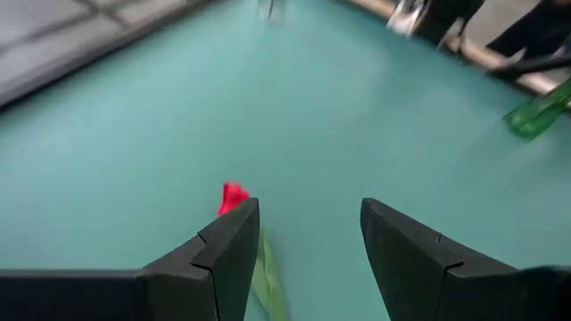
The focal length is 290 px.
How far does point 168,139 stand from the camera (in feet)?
1.051

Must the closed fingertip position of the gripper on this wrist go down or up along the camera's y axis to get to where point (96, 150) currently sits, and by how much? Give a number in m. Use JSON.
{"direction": "up", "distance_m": 0.032}

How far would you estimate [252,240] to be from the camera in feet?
0.290

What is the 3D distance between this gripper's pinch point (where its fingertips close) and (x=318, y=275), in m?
0.186

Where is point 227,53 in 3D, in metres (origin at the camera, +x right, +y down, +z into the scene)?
(-0.089, -0.164, 0.433)

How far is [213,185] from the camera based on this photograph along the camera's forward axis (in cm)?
30.0

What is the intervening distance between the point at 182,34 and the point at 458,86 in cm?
49.0

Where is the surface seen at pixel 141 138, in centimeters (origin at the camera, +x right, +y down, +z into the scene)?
(-15.9, -2.6, 31.3)

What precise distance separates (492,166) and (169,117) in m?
0.457

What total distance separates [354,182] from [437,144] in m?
0.170

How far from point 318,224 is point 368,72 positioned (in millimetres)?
308

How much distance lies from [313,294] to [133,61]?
1.181ft

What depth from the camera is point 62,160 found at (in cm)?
27.8

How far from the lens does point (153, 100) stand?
0.347 m

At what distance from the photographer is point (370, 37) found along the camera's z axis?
1.846 feet

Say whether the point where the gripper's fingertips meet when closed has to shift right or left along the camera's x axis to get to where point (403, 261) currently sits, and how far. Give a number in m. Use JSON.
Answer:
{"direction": "right", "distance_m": 0.020}

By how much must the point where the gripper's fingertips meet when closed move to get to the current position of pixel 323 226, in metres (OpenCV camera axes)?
(0.028, 0.047, 0.194)

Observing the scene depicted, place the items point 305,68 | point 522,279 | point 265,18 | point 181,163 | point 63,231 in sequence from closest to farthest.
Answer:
point 522,279 < point 63,231 < point 181,163 < point 305,68 < point 265,18

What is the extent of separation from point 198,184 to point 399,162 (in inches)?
10.14

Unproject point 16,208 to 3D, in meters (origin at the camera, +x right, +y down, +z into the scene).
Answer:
(-0.231, 0.039, 0.244)

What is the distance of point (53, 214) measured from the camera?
24.8 centimetres

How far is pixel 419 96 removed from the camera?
0.486 m

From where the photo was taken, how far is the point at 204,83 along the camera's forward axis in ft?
1.263

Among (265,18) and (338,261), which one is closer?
(338,261)

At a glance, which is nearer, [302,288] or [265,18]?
[302,288]

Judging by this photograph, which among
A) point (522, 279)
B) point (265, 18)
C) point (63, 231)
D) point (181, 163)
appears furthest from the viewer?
point (265, 18)

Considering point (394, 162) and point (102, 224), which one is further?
point (394, 162)
